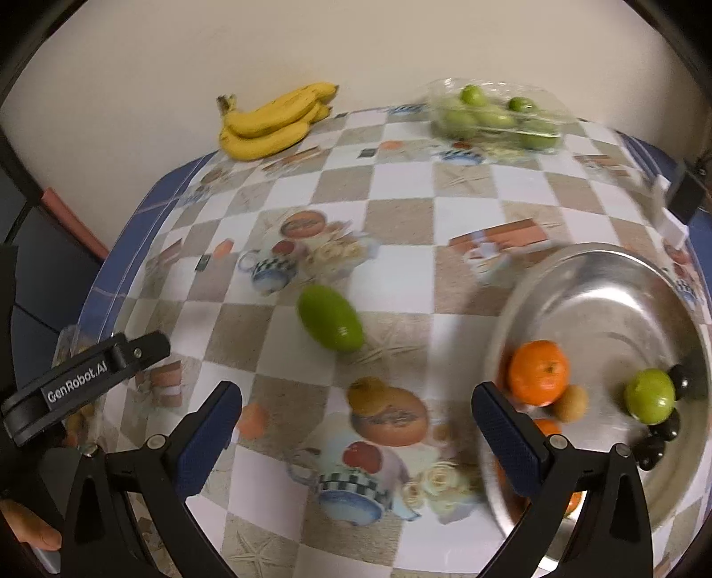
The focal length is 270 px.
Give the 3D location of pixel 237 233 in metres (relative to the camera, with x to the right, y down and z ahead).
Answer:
(-0.140, -0.086, 0.297)

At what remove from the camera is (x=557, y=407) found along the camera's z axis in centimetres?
12.4

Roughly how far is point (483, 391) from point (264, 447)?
161 millimetres

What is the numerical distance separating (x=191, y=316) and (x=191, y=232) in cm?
15.4

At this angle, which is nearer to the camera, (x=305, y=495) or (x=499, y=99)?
(x=305, y=495)

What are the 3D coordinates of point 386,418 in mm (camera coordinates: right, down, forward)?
(21, 74, 167)

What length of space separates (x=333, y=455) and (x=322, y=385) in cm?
5.2

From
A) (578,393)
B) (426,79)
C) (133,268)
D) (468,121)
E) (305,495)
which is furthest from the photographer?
(133,268)

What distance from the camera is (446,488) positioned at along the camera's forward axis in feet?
0.443

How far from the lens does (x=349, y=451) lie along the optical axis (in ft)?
0.531

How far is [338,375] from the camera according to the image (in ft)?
0.624

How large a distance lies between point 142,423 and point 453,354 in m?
0.321

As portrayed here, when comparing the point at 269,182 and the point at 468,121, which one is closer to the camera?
the point at 468,121

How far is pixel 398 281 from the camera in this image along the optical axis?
0.694 feet

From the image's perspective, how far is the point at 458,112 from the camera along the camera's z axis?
0.808ft

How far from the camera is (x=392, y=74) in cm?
31.9

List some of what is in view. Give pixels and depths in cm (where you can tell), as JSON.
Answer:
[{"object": "loose green mango", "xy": [330, 317], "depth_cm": 17.8}, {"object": "tabletop", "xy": [401, 222], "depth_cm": 23.8}, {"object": "green fruit", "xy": [650, 395]}, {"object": "metal bowl", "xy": [623, 284]}]

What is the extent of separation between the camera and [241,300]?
247 mm
